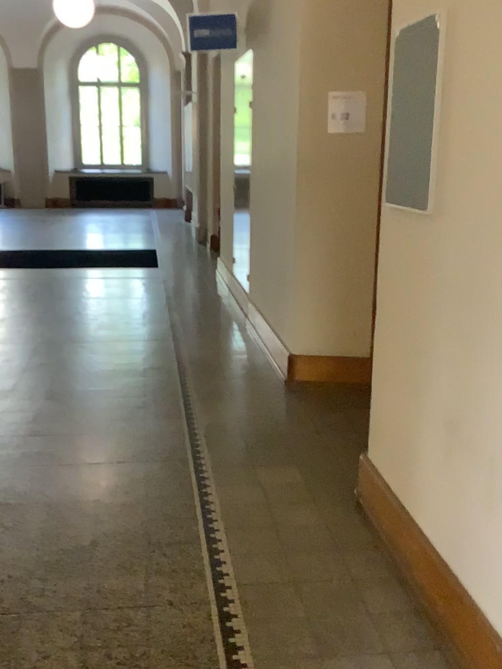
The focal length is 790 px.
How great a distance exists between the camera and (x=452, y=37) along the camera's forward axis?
7.49 feet

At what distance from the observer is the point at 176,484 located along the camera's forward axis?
3435 mm

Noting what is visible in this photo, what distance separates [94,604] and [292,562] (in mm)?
710

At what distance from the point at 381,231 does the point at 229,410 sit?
1.70 metres

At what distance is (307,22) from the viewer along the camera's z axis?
4378 mm

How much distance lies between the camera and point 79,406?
4423 millimetres

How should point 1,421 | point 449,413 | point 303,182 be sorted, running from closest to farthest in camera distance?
point 449,413
point 1,421
point 303,182

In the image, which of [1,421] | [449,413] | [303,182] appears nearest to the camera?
[449,413]

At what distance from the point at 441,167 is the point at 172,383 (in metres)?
2.79

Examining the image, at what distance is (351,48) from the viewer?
14.5 feet

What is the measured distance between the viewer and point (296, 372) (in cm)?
490

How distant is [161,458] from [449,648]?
1761mm

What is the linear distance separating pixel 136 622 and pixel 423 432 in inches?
43.0

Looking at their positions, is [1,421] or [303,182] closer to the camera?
[1,421]

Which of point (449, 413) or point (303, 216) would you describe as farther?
point (303, 216)

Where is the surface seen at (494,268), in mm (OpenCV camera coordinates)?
(617, -168, 2031)

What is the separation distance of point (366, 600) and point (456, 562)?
38cm

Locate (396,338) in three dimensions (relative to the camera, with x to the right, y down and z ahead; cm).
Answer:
(53, 2, 292)

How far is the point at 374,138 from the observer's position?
180 inches

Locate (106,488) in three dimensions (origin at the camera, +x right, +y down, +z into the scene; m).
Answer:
(-0.63, 0.66, 3.38)

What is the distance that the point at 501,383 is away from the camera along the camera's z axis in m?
2.00

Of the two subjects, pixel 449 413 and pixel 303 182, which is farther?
pixel 303 182

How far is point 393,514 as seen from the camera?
2.84 meters
